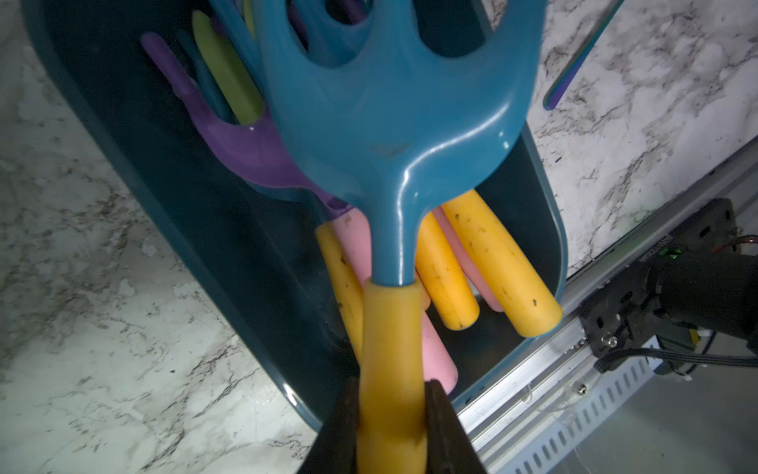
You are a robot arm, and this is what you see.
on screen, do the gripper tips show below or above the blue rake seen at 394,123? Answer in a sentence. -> The gripper tips appear below the blue rake seen at 394,123 in the shot.
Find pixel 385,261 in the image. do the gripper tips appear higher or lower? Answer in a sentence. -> The gripper tips are lower in the image.
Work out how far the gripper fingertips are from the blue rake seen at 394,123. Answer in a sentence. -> The straight-line distance between the gripper tips and the blue rake seen at 394,123 is 8.3cm.
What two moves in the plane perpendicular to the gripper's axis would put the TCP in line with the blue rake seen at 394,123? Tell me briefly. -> The gripper should go 0.2cm to the right and 8.3cm up.
